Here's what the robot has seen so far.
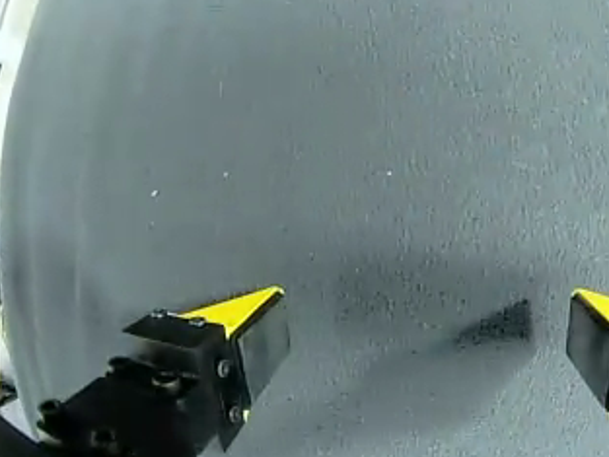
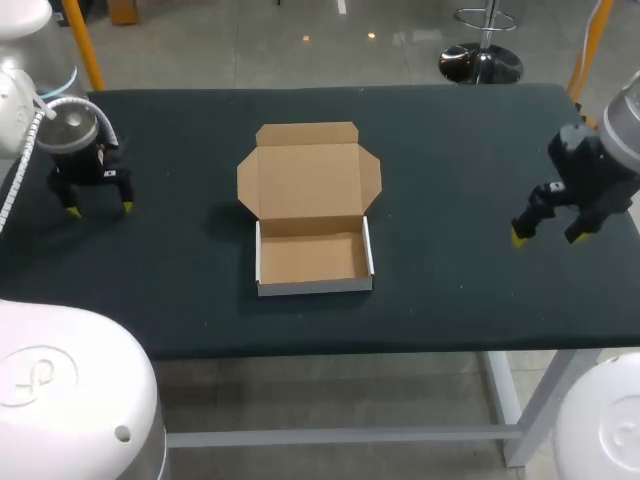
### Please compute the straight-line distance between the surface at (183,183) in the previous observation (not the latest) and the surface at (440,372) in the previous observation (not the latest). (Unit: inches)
4.0 in

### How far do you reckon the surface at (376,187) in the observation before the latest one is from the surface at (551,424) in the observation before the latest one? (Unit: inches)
3.9 in

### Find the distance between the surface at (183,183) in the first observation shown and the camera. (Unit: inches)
5.4 in

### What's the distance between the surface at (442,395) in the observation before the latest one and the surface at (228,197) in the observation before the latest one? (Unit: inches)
3.6 in

